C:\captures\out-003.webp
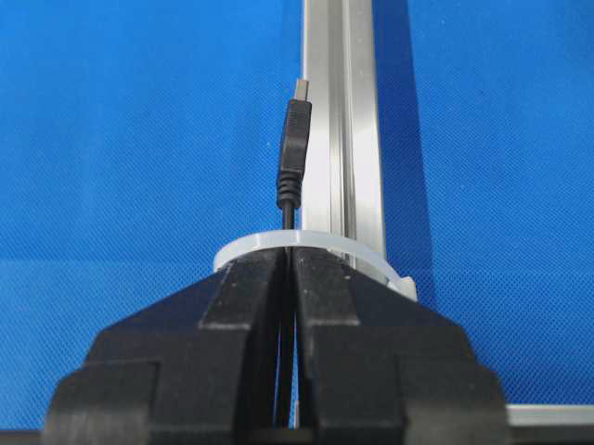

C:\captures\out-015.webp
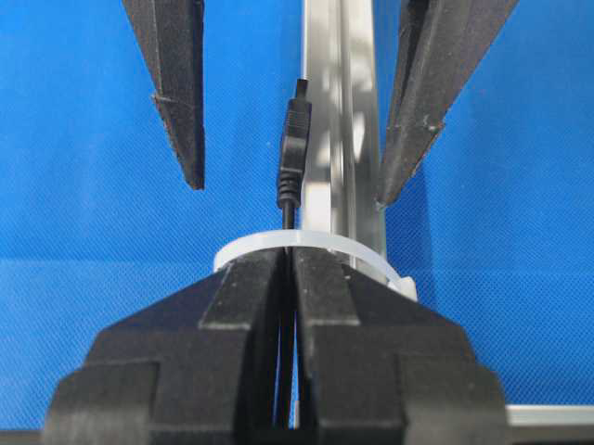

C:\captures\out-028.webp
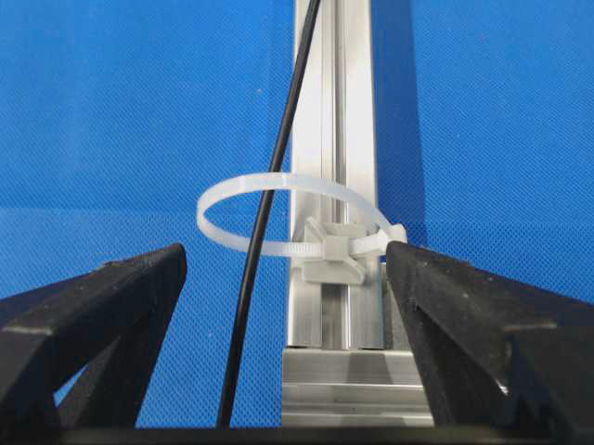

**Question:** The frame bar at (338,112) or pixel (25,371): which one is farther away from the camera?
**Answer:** the frame bar at (338,112)

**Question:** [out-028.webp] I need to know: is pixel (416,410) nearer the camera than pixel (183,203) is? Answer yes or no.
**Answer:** yes

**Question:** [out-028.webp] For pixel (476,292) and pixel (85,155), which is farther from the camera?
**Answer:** pixel (85,155)

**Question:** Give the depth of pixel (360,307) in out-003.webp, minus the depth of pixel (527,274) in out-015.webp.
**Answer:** -0.134m

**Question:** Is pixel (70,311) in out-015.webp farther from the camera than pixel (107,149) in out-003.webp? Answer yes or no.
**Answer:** no

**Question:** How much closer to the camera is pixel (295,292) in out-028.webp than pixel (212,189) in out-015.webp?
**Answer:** 0.060m

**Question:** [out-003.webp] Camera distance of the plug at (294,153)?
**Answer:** about 0.163m

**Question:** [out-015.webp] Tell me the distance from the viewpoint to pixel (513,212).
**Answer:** about 0.240m

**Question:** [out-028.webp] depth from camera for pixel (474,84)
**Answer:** about 0.249m

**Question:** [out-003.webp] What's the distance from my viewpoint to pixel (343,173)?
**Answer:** about 0.221m

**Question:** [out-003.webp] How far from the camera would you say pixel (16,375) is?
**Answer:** about 0.209m

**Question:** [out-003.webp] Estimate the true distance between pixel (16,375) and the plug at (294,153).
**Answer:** about 0.128m

